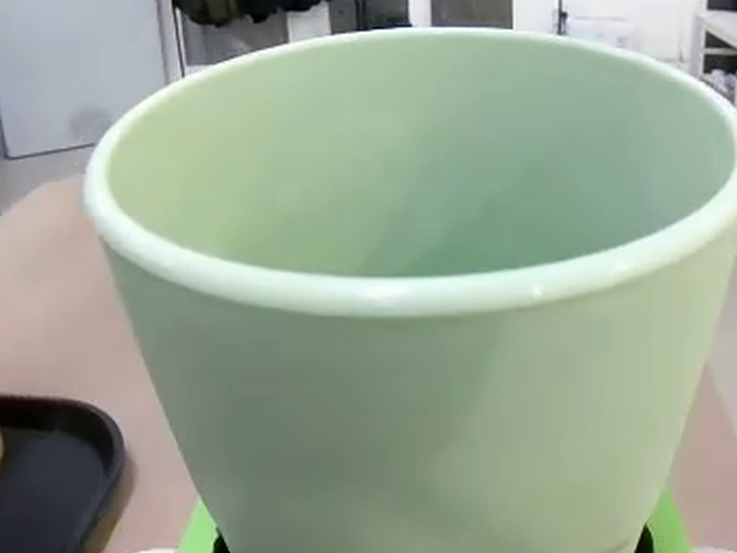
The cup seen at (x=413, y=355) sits 6.4 centimeters from the camera.
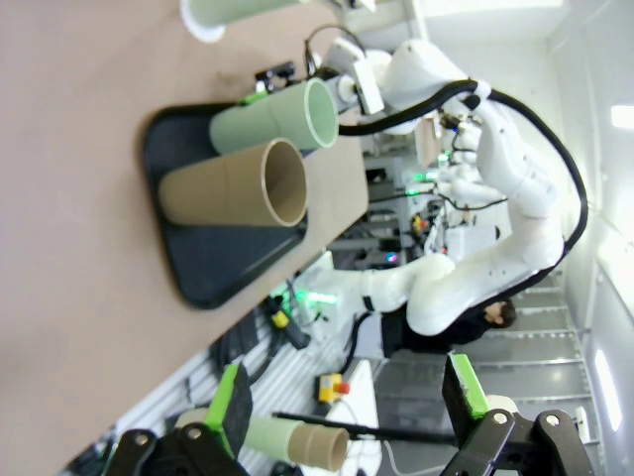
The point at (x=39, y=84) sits 24.5 centimeters from the camera.
